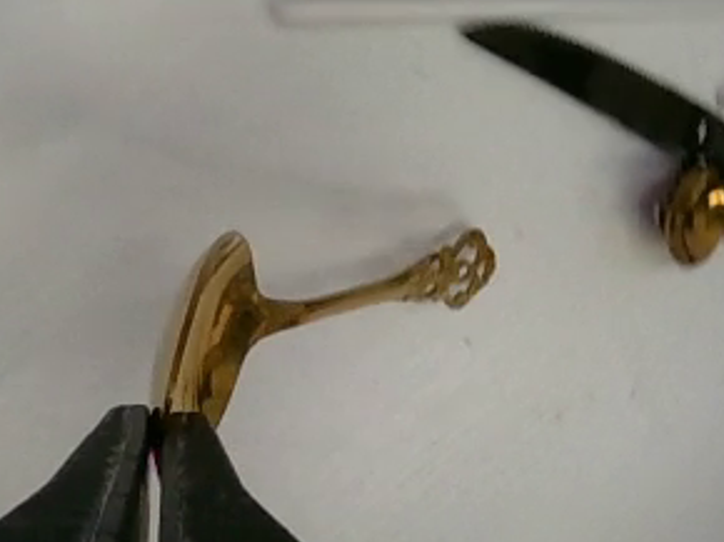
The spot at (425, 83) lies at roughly 30 centimetres from the camera.
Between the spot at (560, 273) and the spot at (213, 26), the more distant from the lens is the spot at (560, 273).
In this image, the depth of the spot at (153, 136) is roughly 26 centimetres.
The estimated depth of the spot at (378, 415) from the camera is 32 centimetres.
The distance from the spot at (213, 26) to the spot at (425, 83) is 7 centimetres.
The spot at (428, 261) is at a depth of 32 centimetres.
